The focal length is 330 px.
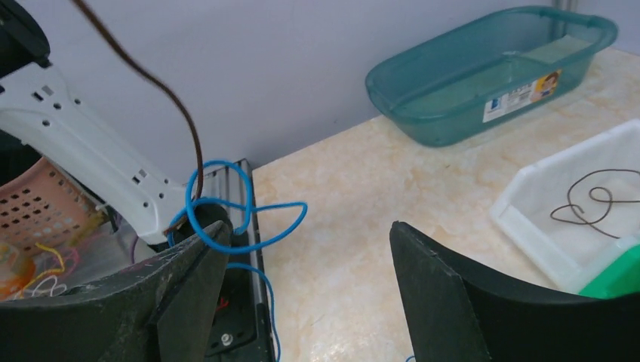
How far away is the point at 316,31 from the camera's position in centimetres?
59.2

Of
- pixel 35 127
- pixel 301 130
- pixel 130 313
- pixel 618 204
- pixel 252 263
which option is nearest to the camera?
pixel 130 313

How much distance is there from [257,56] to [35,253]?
60.7cm

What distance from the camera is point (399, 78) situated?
25.73 inches

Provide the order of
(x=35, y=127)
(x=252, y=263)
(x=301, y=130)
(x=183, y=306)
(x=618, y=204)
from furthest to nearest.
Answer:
(x=301, y=130), (x=252, y=263), (x=618, y=204), (x=35, y=127), (x=183, y=306)

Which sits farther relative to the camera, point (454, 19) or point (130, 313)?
point (454, 19)

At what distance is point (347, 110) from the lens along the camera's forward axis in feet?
2.308

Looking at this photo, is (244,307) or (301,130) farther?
(301,130)

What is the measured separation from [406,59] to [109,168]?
1.814 ft

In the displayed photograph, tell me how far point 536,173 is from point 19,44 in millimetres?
510

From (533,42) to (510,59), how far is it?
0.203 feet

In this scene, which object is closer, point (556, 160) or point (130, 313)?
point (130, 313)

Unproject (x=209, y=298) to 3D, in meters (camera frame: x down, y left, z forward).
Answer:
(0.042, 0.041, 0.119)

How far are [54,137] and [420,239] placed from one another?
0.334 meters

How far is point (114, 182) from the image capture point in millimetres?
325

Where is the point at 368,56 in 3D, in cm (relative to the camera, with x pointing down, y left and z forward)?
(-25.0, -9.6, 64.5)

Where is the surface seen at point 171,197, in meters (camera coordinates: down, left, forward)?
(0.015, 0.165, 0.361)

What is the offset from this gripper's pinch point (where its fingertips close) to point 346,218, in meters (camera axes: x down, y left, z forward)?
(0.033, -0.043, 0.348)

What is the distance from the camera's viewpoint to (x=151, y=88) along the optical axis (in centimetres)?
58.1

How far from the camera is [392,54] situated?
0.655 metres

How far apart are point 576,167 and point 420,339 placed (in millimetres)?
364

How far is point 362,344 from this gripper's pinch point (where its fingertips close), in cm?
26.4

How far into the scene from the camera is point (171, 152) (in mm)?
665

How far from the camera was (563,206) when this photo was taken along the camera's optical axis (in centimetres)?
38.6

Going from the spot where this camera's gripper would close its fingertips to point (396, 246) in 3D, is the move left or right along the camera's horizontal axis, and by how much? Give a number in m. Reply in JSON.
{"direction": "right", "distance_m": 0.036}

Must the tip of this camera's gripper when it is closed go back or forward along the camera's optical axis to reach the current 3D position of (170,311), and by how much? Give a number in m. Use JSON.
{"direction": "back", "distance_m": 0.062}

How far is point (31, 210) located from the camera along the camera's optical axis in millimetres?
625
